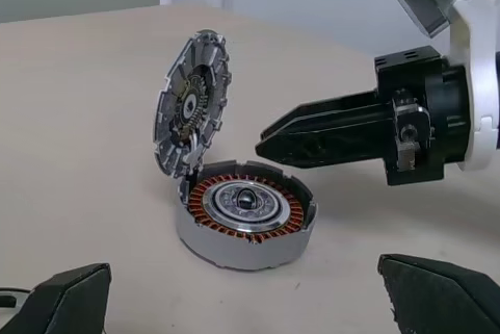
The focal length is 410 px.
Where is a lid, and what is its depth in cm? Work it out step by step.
Pixel: (192, 98)
Endpoints: (174, 176), (209, 30)
Apparent span = √((209 - 174)² + (176 - 30)²) = 150 px
Actual span ≈ 8.3 cm
Distance = focal length × actual span / apparent span = 410 × 8.3 / 150 = 22.7 cm
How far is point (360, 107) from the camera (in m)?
0.216
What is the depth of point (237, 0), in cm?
91.9
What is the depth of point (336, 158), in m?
0.226
